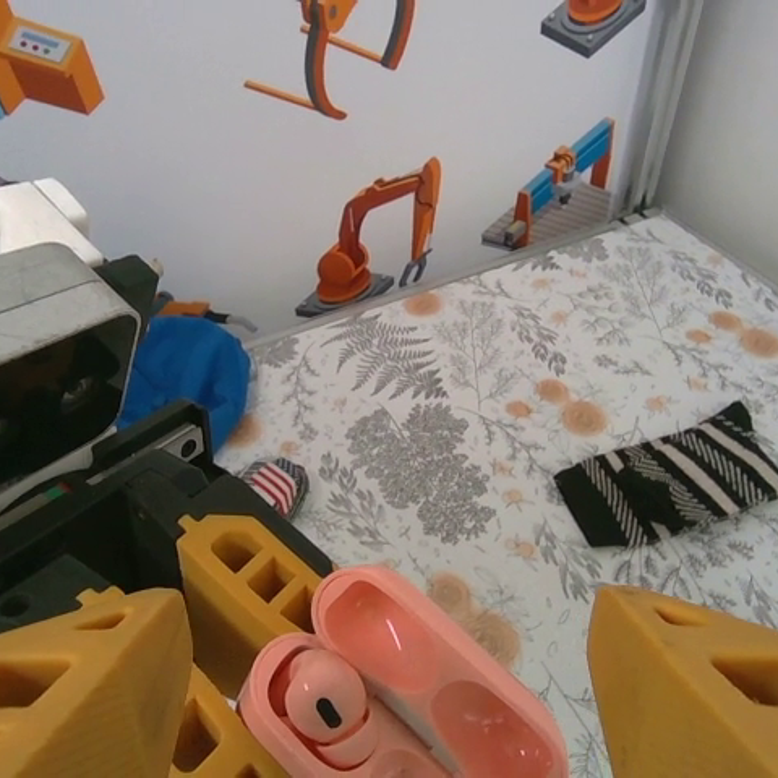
Could a small rightward step, from the camera's view, help line the gripper up with the striped black sock at (634, 495)?
yes

Someone says the striped black sock at (634, 495) is nearer to the camera than the earbud at (324, 696). Are they right?
no

If the earbud at (324, 696) were nudged slightly to the left from the camera's view, would the earbud at (324, 696) and the striped black sock at (634, 495) end up closer together or further apart?
further apart

